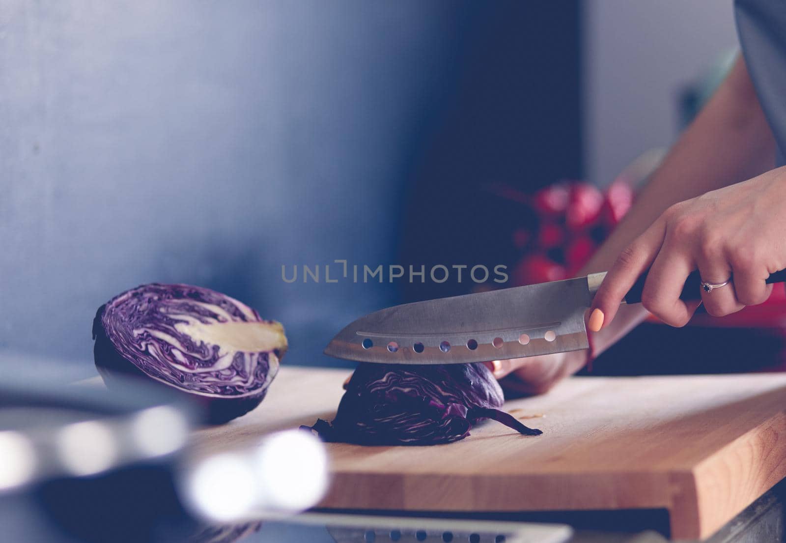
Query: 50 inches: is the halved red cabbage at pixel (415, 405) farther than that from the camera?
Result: no
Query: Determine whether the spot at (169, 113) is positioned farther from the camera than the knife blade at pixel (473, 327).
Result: yes
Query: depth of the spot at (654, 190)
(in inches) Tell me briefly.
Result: Relative to the camera, the spot at (654, 190) sits at a depth of 40.8 inches.
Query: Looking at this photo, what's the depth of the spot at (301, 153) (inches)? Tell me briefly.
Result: From where the picture was taken, the spot at (301, 153) is about 45.4 inches away.
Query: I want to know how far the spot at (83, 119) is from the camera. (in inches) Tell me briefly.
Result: The depth of the spot at (83, 119) is 36.5 inches.
